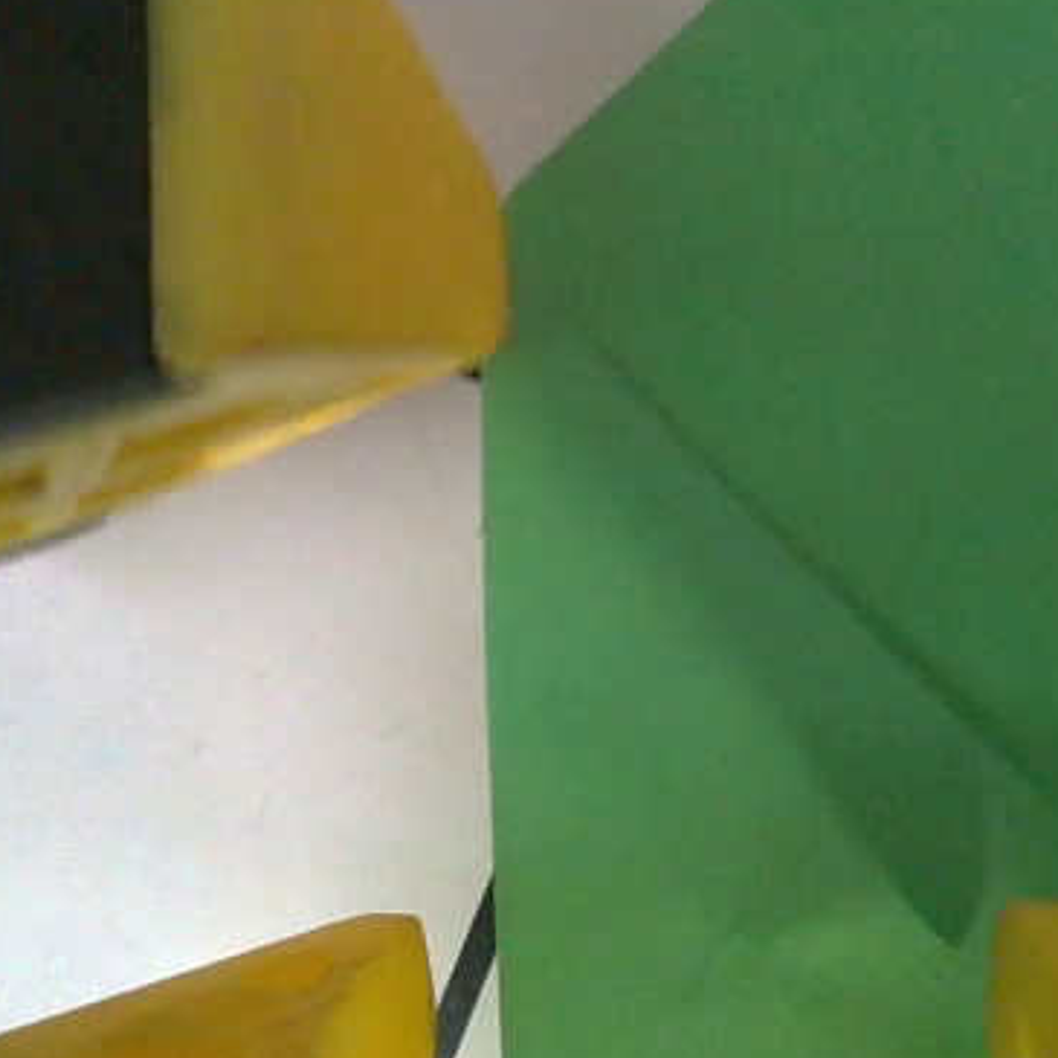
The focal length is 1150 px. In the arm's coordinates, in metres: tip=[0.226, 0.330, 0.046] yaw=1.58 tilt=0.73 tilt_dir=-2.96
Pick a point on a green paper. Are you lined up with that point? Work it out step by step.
Green paper: at (1044, 392)
Where the gripper would land, going straight down: (752, 940)
Offset right in the picture ≈ 0.037 m
Offset up in the picture ≈ 0.061 m
Picture right, in the arm's axes = (cos(yaw), sin(yaw)) = (cos(1.58), sin(1.58)) = (-0.009, 1.000)
Picture up, in the arm's axes = (-sin(yaw), cos(yaw)) = (-1.000, -0.009)
Move = offset right × picture right + offset up × picture up = 0.037 × (-0.009, 1.000) + 0.061 × (-1.000, -0.009) = (-0.061, 0.036) m
New position = tip + move = (0.226, 0.330) + (-0.061, 0.036) = (0.165, 0.366) m
Length of the move = √((-0.061)² + 0.036²) = 0.071 m
Lined up (within 0.02 m)? 0.071 ≥ 0.02, so no
